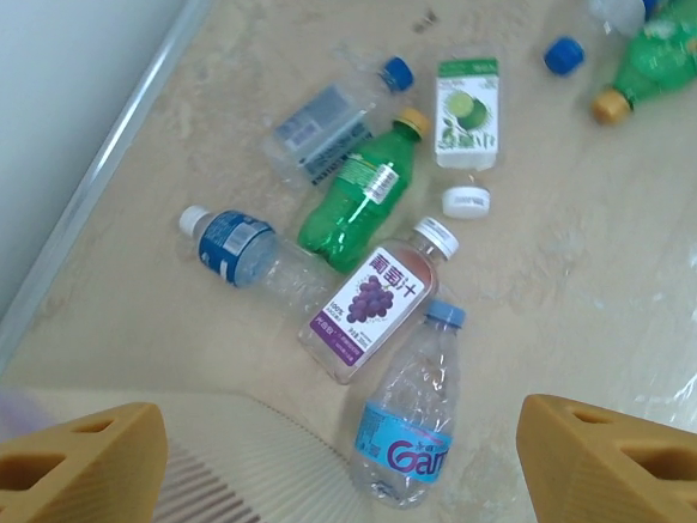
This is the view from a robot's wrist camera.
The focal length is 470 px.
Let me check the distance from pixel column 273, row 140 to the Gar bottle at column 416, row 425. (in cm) about 27.9 cm
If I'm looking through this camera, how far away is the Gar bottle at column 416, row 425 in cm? about 36.3 cm
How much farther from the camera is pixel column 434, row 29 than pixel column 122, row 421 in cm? about 40.0 cm
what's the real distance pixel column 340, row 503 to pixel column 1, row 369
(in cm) about 44.3 cm
